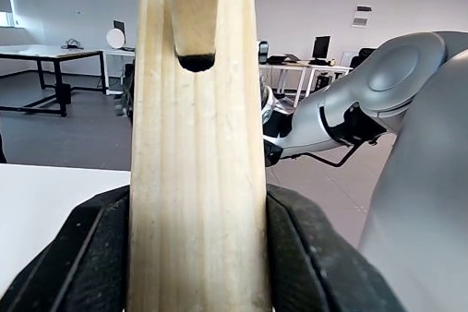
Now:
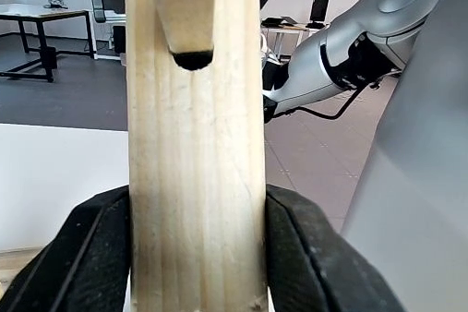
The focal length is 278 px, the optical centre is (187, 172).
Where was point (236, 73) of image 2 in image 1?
moved
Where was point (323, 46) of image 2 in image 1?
[322, 107]
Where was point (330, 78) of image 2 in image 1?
[329, 136]
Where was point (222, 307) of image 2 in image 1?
moved
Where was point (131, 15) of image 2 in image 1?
moved
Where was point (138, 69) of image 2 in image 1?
moved
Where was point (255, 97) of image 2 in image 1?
moved
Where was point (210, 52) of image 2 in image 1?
moved
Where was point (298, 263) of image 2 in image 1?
on the gripper
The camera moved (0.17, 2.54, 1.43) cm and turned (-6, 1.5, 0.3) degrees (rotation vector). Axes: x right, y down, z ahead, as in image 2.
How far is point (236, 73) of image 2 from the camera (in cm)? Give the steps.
In image 1: it moved, so can't triangulate
Estimated depth ≈ 8.4 cm
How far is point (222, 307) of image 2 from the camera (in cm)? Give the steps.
In image 1: it moved, so can't triangulate
Estimated depth ≈ 8.1 cm
